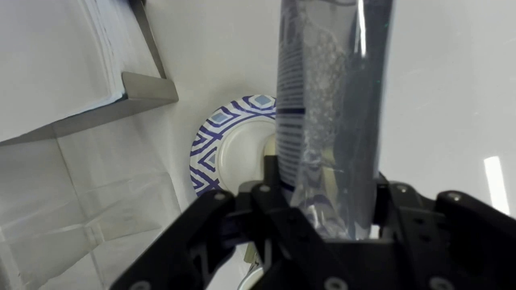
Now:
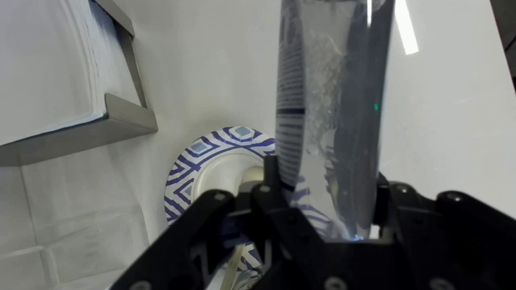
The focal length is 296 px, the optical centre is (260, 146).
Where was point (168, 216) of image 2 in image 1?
[195, 185]
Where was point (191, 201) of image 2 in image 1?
[215, 169]
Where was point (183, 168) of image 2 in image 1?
[205, 138]
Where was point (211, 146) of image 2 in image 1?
[231, 116]
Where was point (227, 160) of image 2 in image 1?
[249, 128]
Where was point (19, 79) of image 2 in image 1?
[38, 64]
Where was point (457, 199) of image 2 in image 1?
on the gripper
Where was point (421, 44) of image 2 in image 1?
out of view
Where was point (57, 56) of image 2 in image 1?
[70, 37]
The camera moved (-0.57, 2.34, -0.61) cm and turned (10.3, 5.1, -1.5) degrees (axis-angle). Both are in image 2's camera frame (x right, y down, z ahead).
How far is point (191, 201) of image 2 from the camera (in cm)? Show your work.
In image 1: (215, 169)
Lens distortion: small
Without the rotation = (215, 169) rotated by (-10.3, -5.1, 1.5) degrees = (184, 223)
Disparity in y = 223 - 201 = 22 px
Pixels from centre = 223 - 146 = 77 px
Depth = (focal length * move down - pixels from centre * move ahead) / disparity = (296 * 2.34 - 77 * (-0.61)) / 22 = (692.64 - (-46.97)) / 22 = 739.61 / 22 = 33.6 cm
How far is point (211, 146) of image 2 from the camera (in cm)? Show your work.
In image 1: (231, 116)
Lens distortion: small
Without the rotation = (231, 116) rotated by (-10.3, -5.1, 1.5) degrees = (204, 168)
Disparity in y = 168 - 146 = 22 px
Pixels from centre = 168 - 146 = 22 px
Depth = (focal length * move down - pixels from centre * move ahead) / disparity = (296 * 2.34 - 22 * (-0.61)) / 22 = (692.64 - (-13.42)) / 22 = 706.06 / 22 = 32.1 cm
